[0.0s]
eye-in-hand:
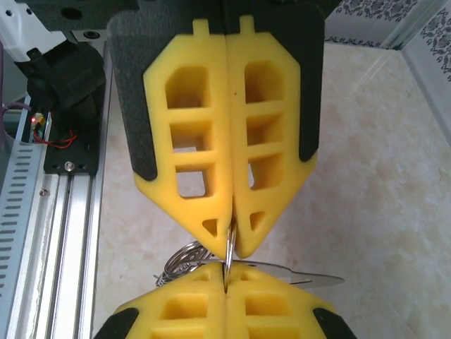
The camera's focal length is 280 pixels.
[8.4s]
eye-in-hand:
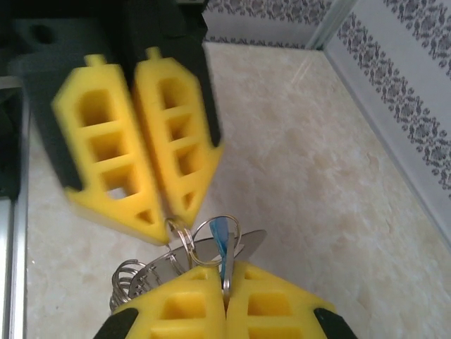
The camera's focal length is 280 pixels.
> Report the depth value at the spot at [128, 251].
372mm
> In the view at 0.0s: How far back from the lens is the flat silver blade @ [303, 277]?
412mm
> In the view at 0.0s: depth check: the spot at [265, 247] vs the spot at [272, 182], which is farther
the spot at [265, 247]
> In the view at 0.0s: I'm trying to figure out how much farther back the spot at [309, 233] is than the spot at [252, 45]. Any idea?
376mm
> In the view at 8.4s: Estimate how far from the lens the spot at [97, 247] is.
362mm
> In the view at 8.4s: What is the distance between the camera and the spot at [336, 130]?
630mm
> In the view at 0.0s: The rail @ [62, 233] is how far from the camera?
371mm
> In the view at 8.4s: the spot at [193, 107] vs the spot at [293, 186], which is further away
the spot at [293, 186]
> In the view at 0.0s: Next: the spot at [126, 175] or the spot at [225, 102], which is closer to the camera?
the spot at [225, 102]
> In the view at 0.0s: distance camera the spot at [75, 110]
376mm
